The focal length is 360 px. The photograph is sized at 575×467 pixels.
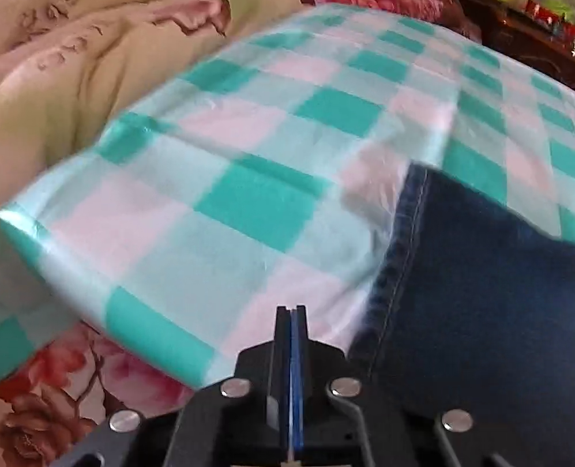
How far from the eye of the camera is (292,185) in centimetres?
19.9

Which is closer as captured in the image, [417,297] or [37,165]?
[417,297]

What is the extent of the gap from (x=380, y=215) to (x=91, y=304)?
0.157 meters

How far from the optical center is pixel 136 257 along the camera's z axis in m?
0.161

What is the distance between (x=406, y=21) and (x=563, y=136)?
1.004 ft

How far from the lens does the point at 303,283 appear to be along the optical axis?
160 millimetres

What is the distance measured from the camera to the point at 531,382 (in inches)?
5.21

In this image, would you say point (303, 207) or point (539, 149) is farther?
point (539, 149)

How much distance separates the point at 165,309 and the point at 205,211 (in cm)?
5.8

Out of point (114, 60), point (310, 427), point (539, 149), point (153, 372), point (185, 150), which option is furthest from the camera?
point (114, 60)

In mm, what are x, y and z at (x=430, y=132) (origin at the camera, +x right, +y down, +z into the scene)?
(112, -79, 256)

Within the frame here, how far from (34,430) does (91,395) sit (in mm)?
63

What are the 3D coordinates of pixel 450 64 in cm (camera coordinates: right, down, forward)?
(20.0, -20.8, 37.0)

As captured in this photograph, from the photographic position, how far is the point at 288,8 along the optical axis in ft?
1.576

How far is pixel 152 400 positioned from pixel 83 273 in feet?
0.426

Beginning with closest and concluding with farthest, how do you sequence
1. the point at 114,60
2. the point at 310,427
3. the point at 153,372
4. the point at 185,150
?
the point at 310,427 < the point at 185,150 < the point at 153,372 < the point at 114,60

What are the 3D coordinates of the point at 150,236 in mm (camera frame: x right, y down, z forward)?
(-68, 2, 169)

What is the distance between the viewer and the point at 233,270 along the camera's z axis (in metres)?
0.162

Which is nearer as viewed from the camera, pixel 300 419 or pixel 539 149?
pixel 300 419

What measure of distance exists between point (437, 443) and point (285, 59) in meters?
0.334

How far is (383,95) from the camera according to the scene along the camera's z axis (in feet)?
0.934

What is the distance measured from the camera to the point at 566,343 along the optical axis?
14.6 cm

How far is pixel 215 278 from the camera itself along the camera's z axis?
15.8 centimetres
